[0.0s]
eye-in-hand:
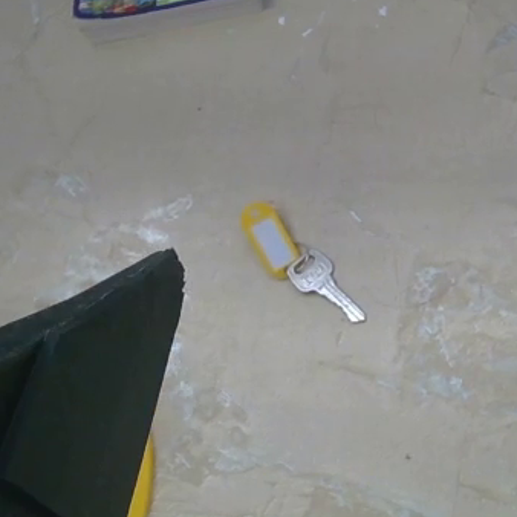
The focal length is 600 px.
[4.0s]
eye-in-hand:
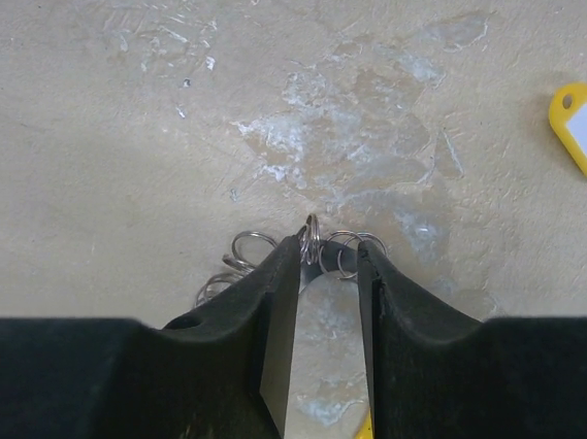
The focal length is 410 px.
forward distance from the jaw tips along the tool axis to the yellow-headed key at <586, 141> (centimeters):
4.5
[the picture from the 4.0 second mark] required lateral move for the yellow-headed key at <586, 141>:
right
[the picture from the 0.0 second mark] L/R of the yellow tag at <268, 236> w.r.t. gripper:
left
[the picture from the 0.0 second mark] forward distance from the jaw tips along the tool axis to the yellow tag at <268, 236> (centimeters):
12.9
